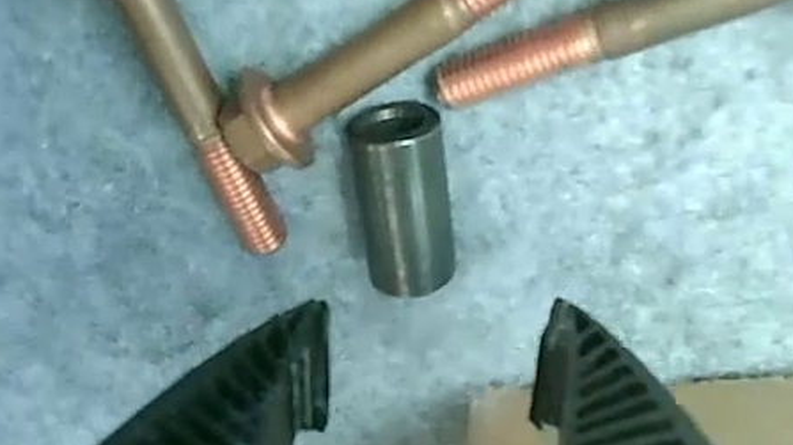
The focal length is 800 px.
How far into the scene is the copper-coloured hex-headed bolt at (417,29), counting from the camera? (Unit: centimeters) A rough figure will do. The distance from the camera to the copper-coloured hex-headed bolt at (417,29) is 14 cm.
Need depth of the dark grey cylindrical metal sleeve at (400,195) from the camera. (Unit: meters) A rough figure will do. The depth of the dark grey cylindrical metal sleeve at (400,195) is 0.14 m.
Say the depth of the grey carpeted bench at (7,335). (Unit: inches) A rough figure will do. In this image, the depth of the grey carpeted bench at (7,335) is roughly 8 in.
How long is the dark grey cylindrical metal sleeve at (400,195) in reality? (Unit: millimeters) Along its longest axis, the dark grey cylindrical metal sleeve at (400,195) measures 37 mm.
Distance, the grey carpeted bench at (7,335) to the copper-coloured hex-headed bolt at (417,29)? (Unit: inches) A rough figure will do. The real-world distance between the grey carpeted bench at (7,335) and the copper-coloured hex-headed bolt at (417,29) is approximately 5 in.
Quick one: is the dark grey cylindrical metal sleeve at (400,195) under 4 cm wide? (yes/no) yes
